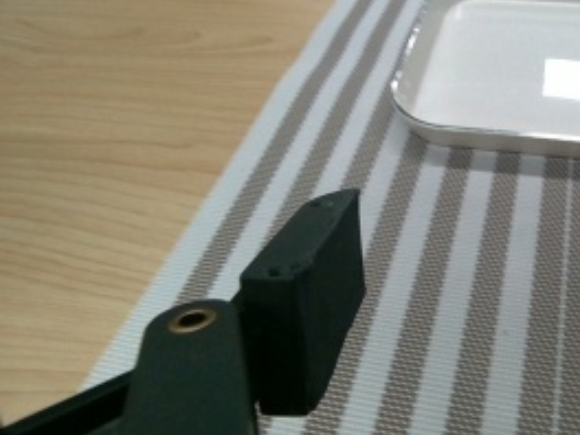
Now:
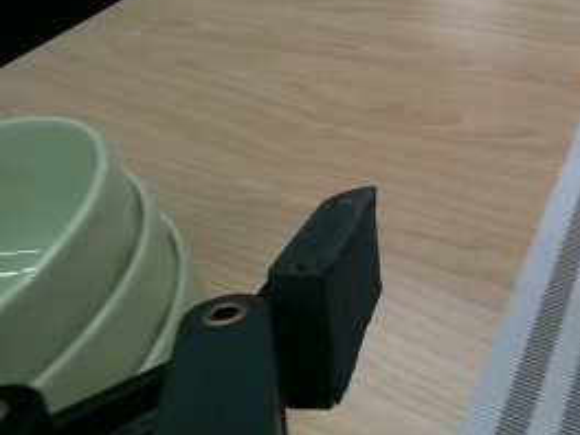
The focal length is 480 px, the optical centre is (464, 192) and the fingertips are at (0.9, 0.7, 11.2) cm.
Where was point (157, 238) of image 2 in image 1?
out of view
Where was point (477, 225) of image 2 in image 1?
[197, 125]
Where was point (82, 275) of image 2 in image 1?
out of view
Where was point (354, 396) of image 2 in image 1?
[30, 293]
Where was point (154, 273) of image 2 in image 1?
out of view
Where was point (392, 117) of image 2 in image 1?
[126, 41]
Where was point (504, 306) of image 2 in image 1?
[209, 190]
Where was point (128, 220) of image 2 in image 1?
out of view
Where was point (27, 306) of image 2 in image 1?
out of view
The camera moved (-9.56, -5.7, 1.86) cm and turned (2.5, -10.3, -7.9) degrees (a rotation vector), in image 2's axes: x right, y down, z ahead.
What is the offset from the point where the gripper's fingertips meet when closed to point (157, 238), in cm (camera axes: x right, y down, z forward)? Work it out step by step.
In image 1: out of view, so can't triangulate
Depth by eye ≈ 16.2 cm
Right of the camera = (x − centre x) × depth / focal length = (157 − 464) × 16.2 / 480 = -10.4 cm
Down from the camera = (y − centre y) × depth / focal length = (238 − 192) × 16.2 / 480 = 1.6 cm
Offset = (right, down, depth) − fingertips = (-10.4, 1.6, 16.2) − (0.9, 0.7, 11.2) = (-11.3, 0.9, 5.0) cm
Would closing now pinch that exact spot? no
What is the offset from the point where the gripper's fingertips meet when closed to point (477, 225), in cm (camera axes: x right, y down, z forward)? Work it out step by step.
In image 1: (197, 125)
Lens distortion: small
Corrected for the turn = (197, 125) rotated by (-2.5, 10.3, 7.9) degrees = (311, 123)
Shift in x = 311 − 477 = -166 px
Pixels from centre = 311 − 464 = -153 px
Depth = (focal length × move right − pixels from centre × move ahead) / shift = (480 × (-9.56) − (-153) × 1.86) / (-166) = (-4588.8 − (-284.58)) / (-166) = -4304.22 / (-166) = 25.9 cm
Right of the camera = (x − centre x) × depth / focal length = (477 − 464) × 25.9 / 480 = 0.7 cm
Down from the camera = (y − centre y) × depth / focal length = (225 − 192) × 25.9 / 480 = 1.8 cm
Offset = (right, down, depth) − fingertips = (0.7, 1.8, 25.9) − (0.9, 0.7, 11.2) = (-0.2, 1.1, 14.7) cm
Would closing now pinch that exact spot? no
